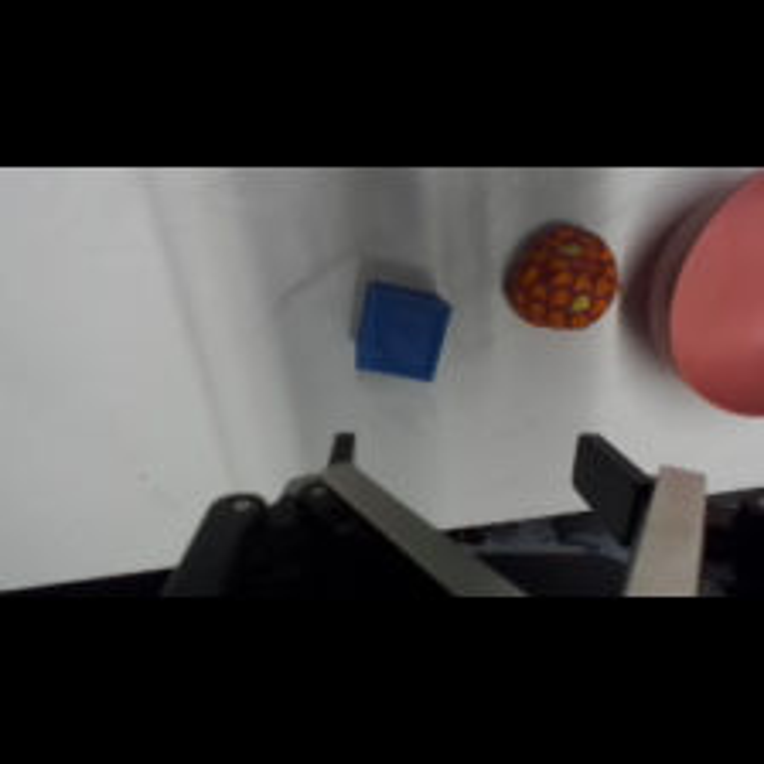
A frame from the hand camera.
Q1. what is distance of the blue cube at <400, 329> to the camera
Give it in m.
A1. The camera is 0.280 metres from the blue cube at <400, 329>.

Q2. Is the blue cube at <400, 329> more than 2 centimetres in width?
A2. Yes.

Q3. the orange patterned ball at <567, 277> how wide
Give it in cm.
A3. It measures about 6.3 centimetres.

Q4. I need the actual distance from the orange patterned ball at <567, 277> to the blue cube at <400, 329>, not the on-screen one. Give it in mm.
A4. That's roughly 114 millimetres.

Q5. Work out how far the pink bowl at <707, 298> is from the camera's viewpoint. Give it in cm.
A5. 32.7 centimetres from the camera.

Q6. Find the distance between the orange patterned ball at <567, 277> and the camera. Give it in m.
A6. Roughly 0.271 metres.

